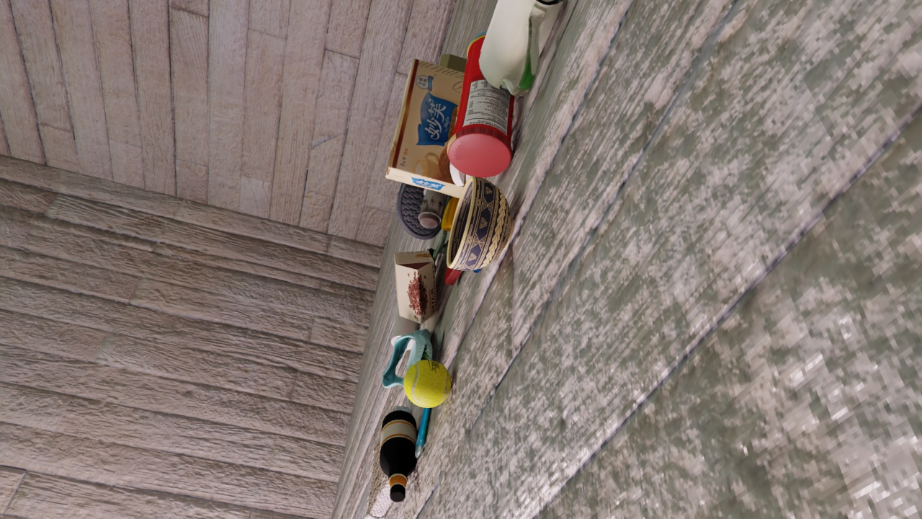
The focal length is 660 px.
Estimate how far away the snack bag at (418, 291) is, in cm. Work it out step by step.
Edges: (414, 251), (419, 324)
Physical span parallel to the image plane ≈ 13.5 cm
Span in the image = √((419 − 414)² + (324 − 251)²) = 73 px
Distance from the camera = focal length × physical span ÷ span in the image = 660 × 13.5 ÷ 73 = 122.1 cm
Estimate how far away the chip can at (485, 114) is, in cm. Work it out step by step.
Edges: (484, 34), (456, 169)
Physical span parallel to the image plane ≈ 19.5 cm
Span in the image = √((484 − 456)² + (169 − 34)²) = 138 px
Distance from the camera = focal length × physical span ÷ span in the image = 660 × 19.5 ÷ 138 = 93.3 cm
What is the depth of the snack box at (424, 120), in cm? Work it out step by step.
Edges: (449, 68), (422, 188)
Physical span parallel to the image plane ≈ 21.0 cm
Span in the image = √((449 − 422)² + (188 − 68)²) = 123 px
Distance from the camera = focal length × physical span ÷ span in the image = 660 × 21.0 ÷ 123 = 112.7 cm
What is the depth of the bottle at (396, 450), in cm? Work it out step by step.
Edges: (399, 410), (397, 502)
Physical span parallel to the image plane ≈ 14.5 cm
Span in the image = √((399 − 397)² + (502 − 410)²) = 92 px
Distance from the camera = focal length × physical span ÷ span in the image = 660 × 14.5 ÷ 92 = 104.0 cm
